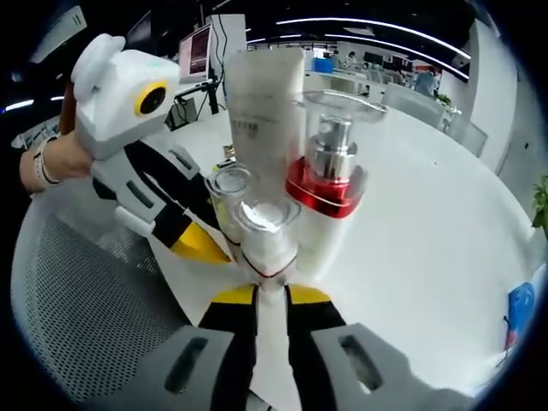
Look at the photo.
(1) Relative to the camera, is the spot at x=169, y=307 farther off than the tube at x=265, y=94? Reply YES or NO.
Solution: YES
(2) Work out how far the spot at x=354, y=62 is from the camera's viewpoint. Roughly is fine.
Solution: approx. 3.24 metres
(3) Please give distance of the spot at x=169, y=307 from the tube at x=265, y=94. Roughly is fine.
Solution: approx. 0.22 metres
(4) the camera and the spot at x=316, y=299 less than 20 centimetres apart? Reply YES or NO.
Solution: YES
